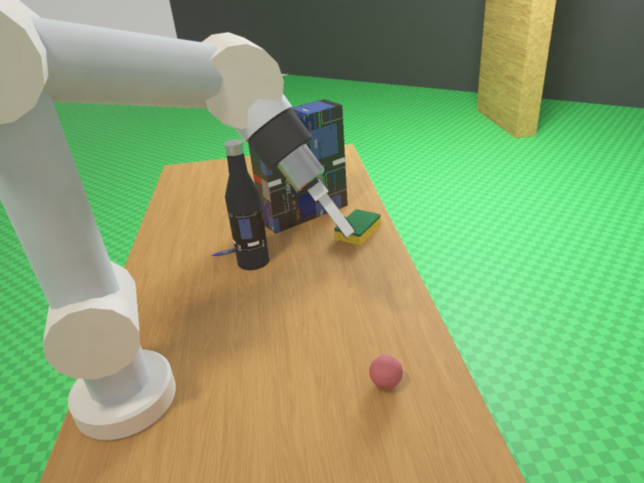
Of the ball near (385, 372) and the sponge near (361, 225), the one nearer the lens is the ball.
Relative to the camera, the bottle near (245, 211) sits at a depth of 851 millimetres.
In the real scene, the point at (216, 379) and the bottle near (245, 211) are separated by 290 millimetres, point to point.
